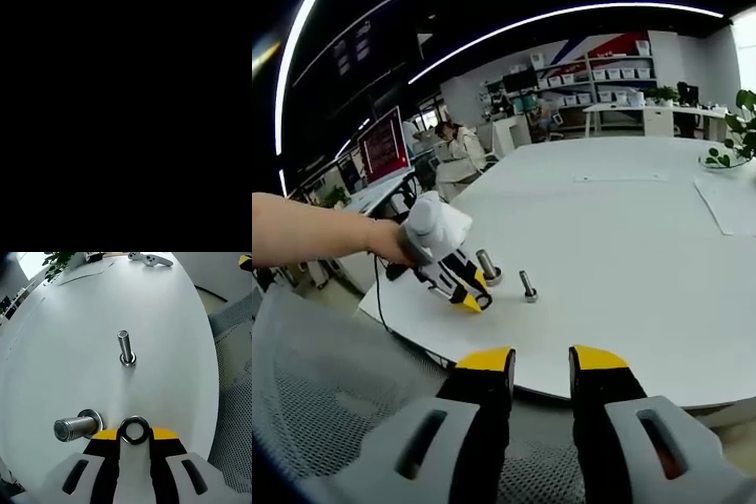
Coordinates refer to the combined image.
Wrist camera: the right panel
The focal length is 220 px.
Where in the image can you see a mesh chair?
(319, 410)

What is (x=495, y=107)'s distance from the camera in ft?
13.81

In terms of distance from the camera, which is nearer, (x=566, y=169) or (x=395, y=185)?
(x=395, y=185)

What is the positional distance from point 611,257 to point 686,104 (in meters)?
3.57

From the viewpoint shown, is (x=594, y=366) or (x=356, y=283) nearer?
(x=594, y=366)

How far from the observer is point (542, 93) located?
176.03 inches

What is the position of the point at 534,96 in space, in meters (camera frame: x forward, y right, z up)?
(3.464, 0.471, 2.979)

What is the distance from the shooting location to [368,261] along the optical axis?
78.15 inches

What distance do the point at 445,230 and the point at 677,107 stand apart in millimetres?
3465

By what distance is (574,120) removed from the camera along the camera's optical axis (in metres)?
4.40

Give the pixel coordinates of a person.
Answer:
[458,147]

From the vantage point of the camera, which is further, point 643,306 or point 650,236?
point 650,236

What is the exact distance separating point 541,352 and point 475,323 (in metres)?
0.12

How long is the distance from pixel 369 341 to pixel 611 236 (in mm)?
545

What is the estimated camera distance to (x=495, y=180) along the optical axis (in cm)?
85.8

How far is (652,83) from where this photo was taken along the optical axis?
2864 mm

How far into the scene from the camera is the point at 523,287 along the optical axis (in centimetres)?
37.2

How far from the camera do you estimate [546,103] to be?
3.85 m

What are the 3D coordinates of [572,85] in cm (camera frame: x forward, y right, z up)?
(396.0, 146.4, 393.0)
